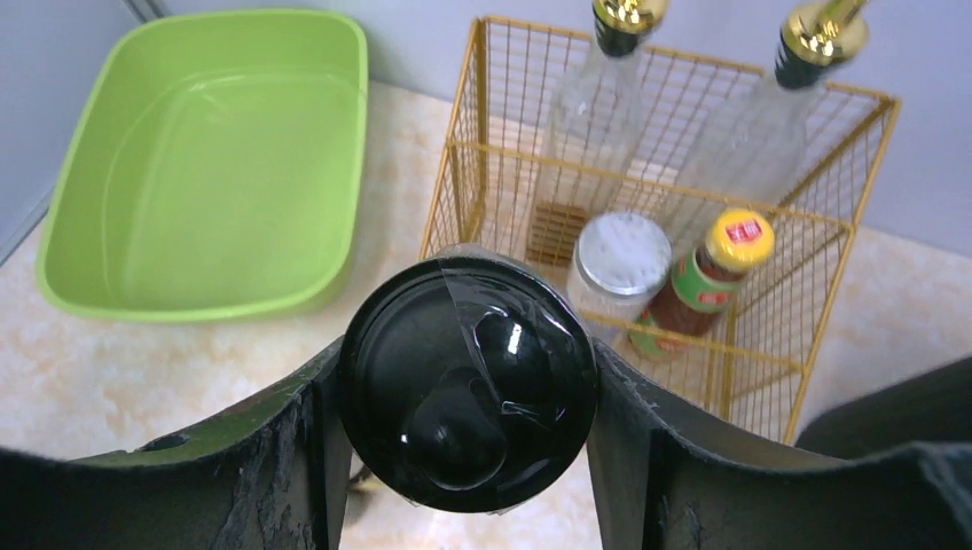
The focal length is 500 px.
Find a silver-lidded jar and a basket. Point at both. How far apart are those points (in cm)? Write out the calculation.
Silver-lidded jar: pixel (622, 251), depth ≈ 30.4 cm
Basket: pixel (741, 372), depth ≈ 43.4 cm
Difference across the image ≈ 17.2 cm
Depth difference = 43.4 - 30.4 = 13.0 cm
Distance = √(difference across the image² + depth difference²) = √(17.2² + 13.0²) = 21.6 cm
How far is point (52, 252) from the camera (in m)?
0.43
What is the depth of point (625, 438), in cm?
9.8
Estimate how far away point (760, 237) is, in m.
0.26
